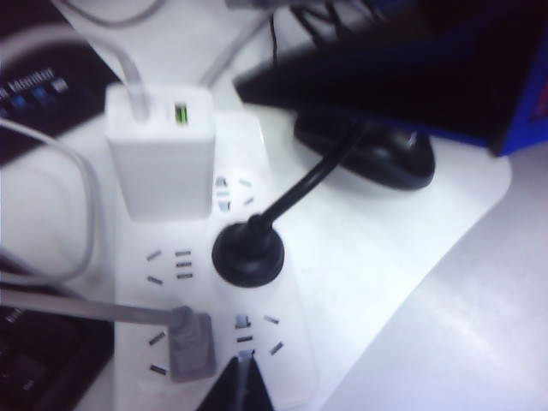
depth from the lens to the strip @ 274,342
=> I'd say 19.3 centimetres.
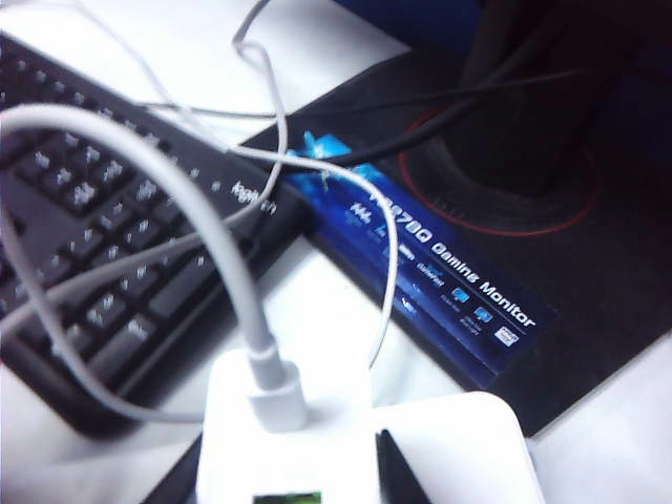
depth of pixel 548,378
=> I'd say 20.4 centimetres.
